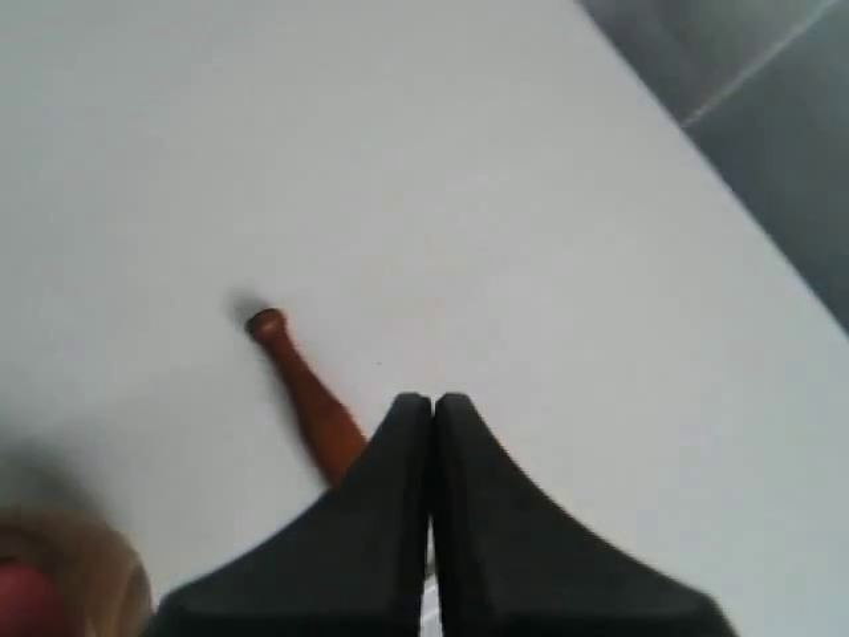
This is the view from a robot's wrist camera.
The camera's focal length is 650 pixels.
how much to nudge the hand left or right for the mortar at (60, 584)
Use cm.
left 13.5 centimeters
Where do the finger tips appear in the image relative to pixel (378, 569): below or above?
above
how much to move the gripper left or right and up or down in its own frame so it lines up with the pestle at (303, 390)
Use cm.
left 6.9 centimeters, then down 11.4 centimeters
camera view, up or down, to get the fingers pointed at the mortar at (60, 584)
down
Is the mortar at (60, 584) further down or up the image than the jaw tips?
down
